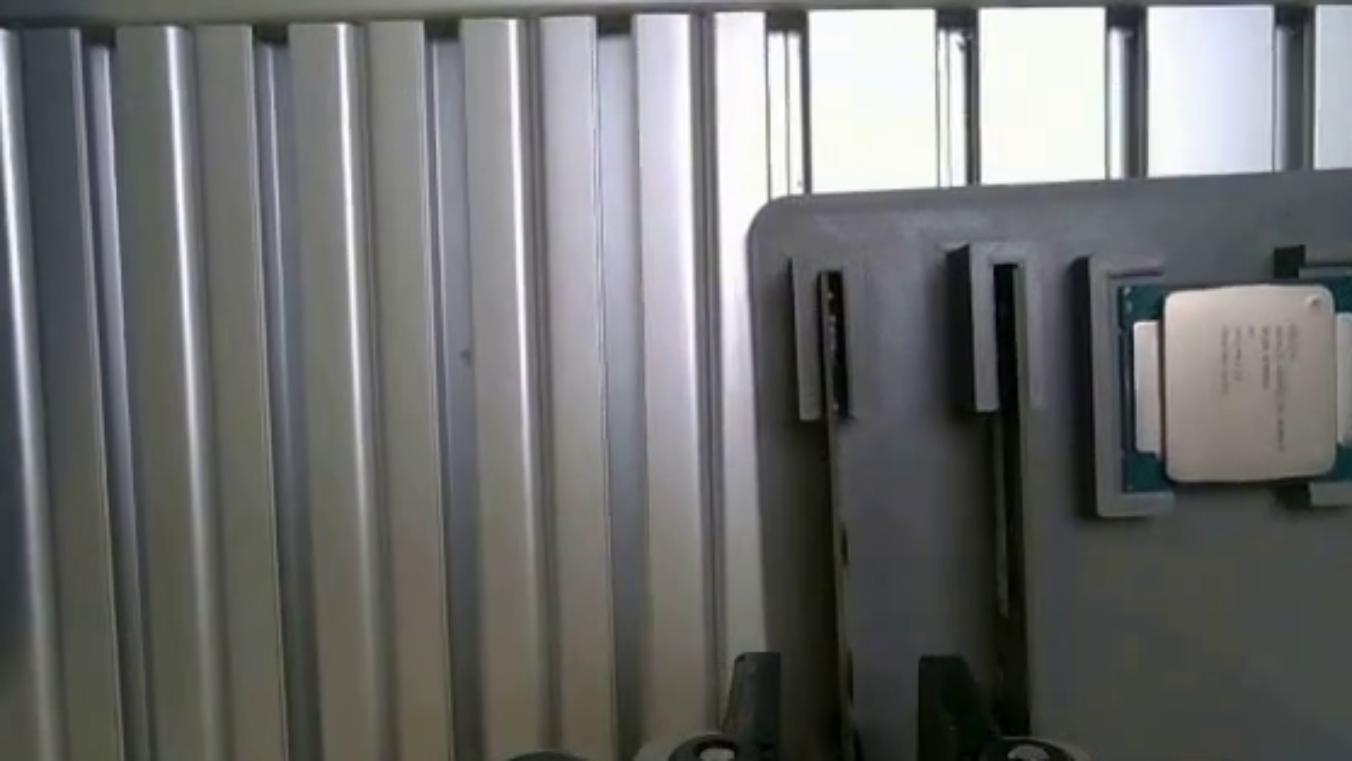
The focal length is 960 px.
**Question:** Shifting the ram which way, right or left in the camera view, would widen the horizontal gap between it and the processor chip @ <1241, 379>?
a) left
b) right
**Answer:** a

**Question:** If the ram slid steadily leftward across the picture while the processor chip @ <1241, 379> stayed put, would their side-to-side gap shrink at first?
a) yes
b) no
**Answer:** b

